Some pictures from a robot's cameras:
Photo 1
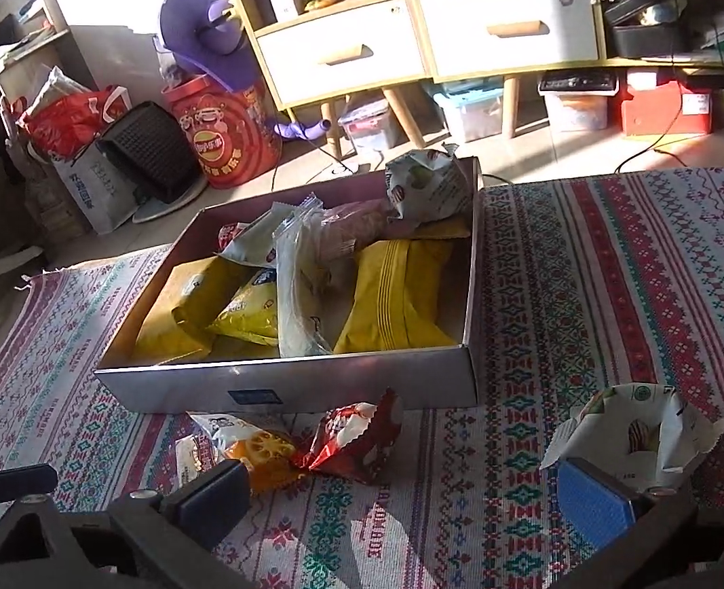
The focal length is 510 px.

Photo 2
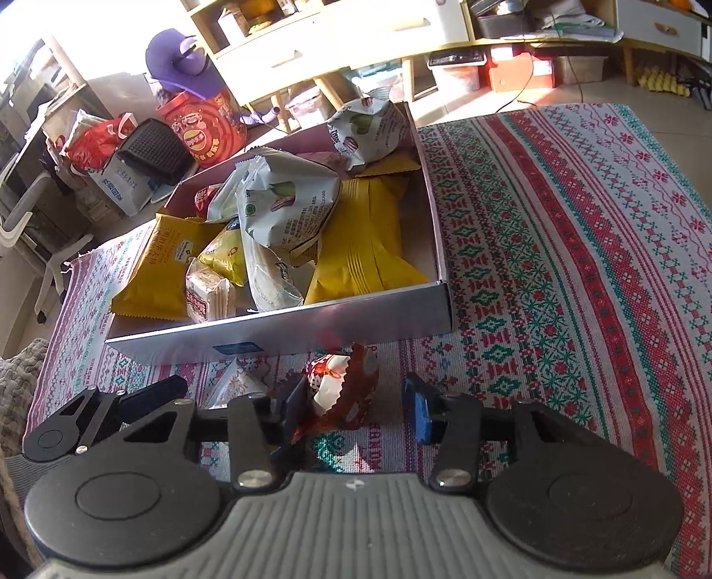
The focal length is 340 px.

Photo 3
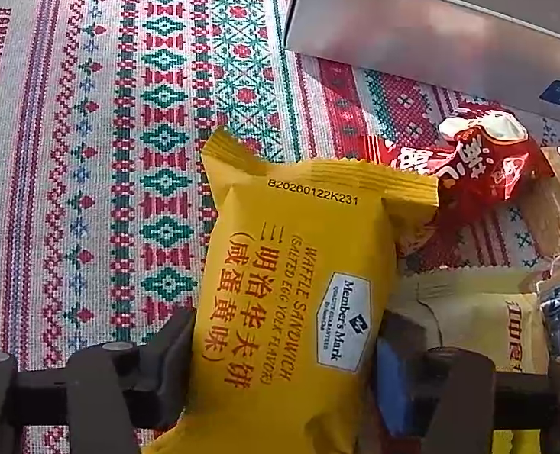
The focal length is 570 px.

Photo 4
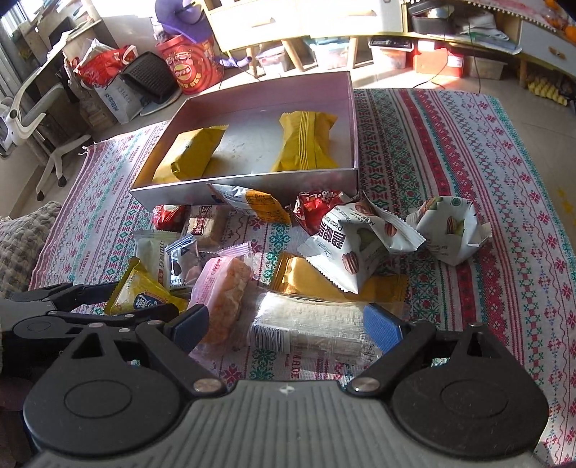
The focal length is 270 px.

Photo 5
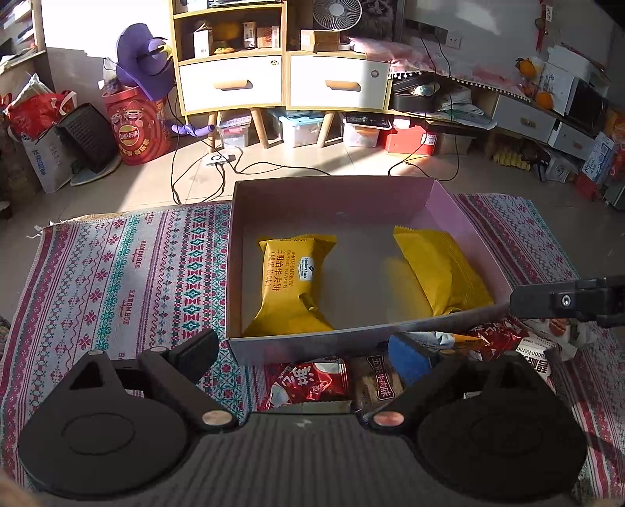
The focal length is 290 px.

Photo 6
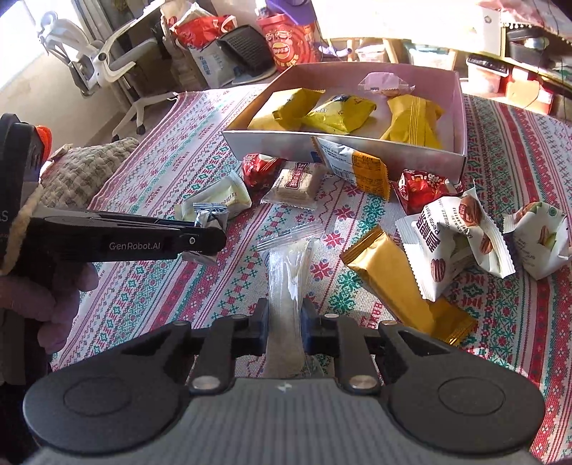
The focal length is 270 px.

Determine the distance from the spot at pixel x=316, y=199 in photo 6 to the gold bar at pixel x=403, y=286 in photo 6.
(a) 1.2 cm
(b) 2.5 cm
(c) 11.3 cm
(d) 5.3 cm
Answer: c
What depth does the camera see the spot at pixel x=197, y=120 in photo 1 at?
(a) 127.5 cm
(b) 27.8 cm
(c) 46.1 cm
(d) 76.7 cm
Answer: a
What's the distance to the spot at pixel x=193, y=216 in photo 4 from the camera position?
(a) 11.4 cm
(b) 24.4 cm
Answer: b
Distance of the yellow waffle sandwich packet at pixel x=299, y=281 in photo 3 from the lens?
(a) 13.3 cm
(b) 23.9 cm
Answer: a
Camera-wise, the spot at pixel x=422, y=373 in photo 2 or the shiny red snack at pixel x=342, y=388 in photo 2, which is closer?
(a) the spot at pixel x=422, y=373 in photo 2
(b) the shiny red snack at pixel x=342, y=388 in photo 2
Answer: b
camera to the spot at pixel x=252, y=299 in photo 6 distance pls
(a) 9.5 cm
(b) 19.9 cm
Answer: b
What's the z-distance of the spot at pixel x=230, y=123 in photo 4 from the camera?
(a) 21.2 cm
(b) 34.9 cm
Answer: b
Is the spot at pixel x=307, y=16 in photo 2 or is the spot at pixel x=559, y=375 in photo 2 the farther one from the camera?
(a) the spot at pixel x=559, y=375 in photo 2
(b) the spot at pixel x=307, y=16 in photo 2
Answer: b
